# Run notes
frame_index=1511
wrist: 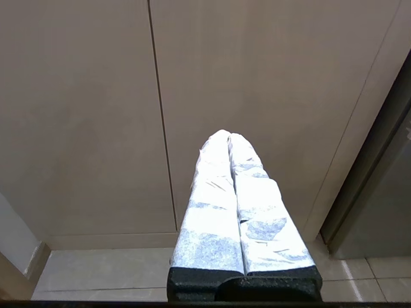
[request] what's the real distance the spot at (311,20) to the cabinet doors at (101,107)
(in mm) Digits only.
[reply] 478
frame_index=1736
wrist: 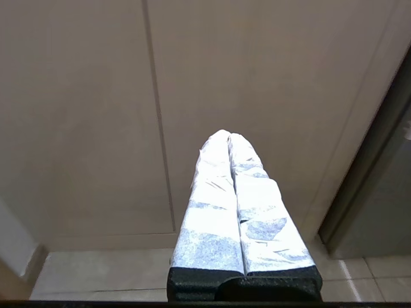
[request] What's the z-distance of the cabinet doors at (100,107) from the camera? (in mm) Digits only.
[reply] 637
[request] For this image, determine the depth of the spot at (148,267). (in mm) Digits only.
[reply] 1050
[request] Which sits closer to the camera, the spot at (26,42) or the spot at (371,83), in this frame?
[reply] spot at (26,42)
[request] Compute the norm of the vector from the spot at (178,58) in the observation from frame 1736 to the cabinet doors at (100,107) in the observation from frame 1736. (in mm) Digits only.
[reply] 214
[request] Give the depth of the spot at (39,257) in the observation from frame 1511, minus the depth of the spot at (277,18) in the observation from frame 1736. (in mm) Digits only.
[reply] 494
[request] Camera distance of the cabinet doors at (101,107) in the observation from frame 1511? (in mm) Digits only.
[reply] 644
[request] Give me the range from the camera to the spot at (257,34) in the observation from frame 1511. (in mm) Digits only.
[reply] 552
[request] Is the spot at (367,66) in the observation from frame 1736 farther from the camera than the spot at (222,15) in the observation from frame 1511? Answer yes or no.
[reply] yes
